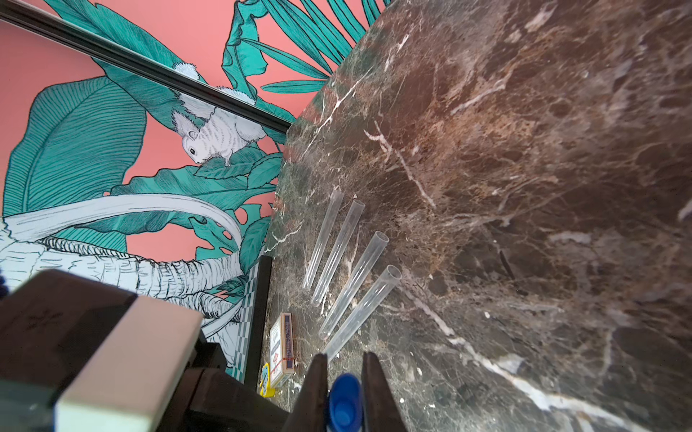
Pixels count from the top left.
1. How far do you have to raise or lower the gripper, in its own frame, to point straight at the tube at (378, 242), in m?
Down by 0.032 m
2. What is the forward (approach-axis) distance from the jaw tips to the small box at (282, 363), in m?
Approx. 0.171 m
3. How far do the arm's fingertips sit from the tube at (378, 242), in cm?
Approx. 14.4 cm
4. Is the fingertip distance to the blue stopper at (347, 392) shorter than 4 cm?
Yes
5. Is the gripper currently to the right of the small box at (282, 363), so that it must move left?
Yes
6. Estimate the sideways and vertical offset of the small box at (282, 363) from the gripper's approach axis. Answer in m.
Left by 0.091 m, down by 0.248 m
